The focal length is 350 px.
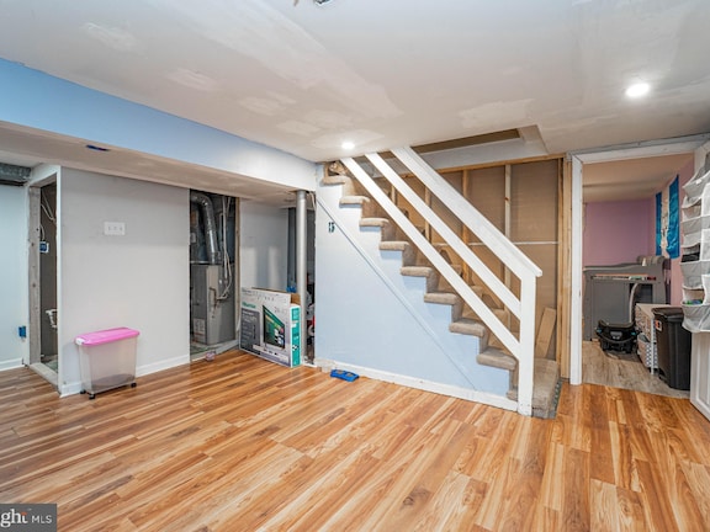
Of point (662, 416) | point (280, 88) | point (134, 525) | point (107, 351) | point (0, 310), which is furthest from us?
point (0, 310)

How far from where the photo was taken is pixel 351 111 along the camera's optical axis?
2.57 meters

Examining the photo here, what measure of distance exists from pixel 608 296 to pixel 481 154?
3.16 meters

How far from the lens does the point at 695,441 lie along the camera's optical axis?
2.35 m

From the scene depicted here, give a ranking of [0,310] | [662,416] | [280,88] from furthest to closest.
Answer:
[0,310], [662,416], [280,88]

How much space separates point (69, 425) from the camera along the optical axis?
2.76 m

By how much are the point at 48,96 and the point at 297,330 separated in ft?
9.70

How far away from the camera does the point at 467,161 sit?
3.91 metres

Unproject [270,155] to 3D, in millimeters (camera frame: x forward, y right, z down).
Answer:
(3524, -847, -1115)

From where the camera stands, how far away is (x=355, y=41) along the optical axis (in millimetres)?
1706

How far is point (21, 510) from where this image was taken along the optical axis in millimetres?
1869

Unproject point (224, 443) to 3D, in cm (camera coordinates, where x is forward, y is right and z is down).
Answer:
(245, -91, 125)

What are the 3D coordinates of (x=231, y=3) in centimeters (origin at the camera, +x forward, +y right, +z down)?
(146, -52, -110)

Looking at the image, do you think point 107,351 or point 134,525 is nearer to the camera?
point 134,525

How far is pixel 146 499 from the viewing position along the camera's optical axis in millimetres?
1912

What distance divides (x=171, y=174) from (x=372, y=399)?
2858mm

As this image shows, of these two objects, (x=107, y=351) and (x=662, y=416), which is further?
(x=107, y=351)

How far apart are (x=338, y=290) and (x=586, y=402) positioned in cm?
262

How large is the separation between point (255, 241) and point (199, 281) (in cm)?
99

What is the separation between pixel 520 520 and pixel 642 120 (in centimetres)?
293

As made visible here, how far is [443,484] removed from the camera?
200cm

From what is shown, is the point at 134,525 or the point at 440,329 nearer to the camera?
the point at 134,525

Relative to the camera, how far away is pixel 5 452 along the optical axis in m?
2.39
